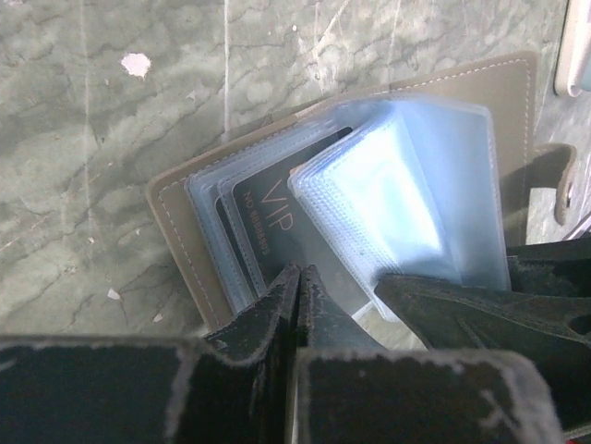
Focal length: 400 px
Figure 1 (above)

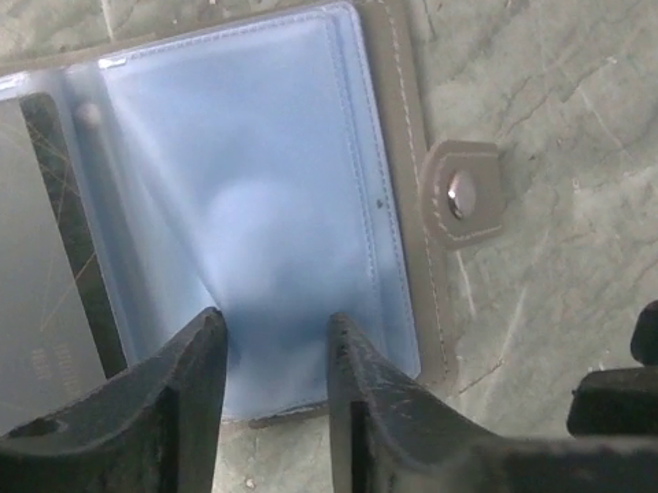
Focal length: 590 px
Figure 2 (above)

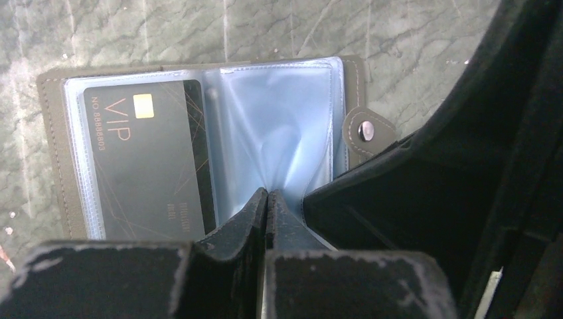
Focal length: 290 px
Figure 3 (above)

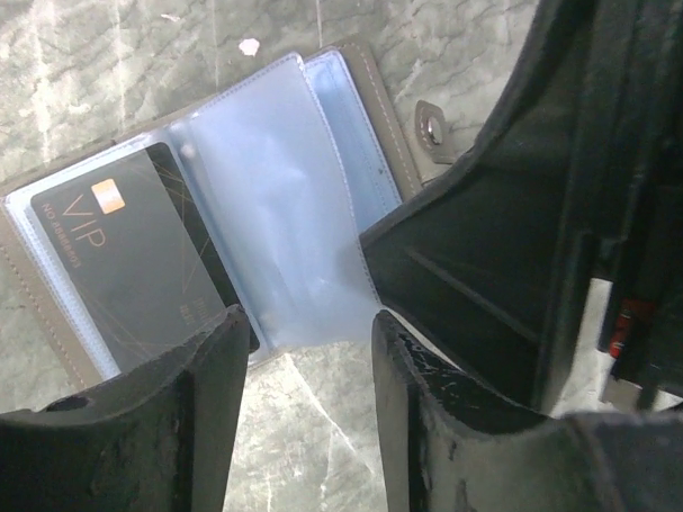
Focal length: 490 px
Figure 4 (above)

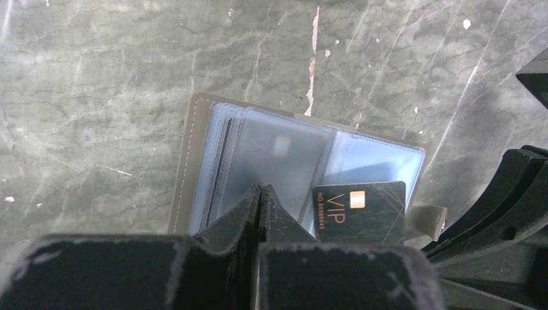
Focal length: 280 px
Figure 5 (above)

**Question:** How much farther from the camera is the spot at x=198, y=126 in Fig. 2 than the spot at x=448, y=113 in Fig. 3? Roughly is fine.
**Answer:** 3 inches

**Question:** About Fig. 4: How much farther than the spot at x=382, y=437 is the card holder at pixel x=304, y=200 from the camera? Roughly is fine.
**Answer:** ~2 inches

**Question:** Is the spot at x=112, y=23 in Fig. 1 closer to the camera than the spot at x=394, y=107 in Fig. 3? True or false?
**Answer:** true

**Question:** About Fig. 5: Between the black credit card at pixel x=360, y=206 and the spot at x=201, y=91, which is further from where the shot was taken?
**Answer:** the black credit card at pixel x=360, y=206

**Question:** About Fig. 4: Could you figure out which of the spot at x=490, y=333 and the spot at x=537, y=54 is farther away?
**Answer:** the spot at x=490, y=333

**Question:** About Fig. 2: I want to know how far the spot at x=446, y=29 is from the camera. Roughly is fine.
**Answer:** ~6 inches

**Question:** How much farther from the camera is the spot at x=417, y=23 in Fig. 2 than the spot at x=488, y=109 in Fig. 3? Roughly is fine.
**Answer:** 3 inches

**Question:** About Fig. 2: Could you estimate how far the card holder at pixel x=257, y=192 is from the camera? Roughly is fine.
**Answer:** ~6 inches

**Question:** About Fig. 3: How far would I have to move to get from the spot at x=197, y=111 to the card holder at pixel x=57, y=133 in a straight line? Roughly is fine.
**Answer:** ~3 inches

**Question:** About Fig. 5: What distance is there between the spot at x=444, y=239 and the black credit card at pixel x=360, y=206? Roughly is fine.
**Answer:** ~2 inches

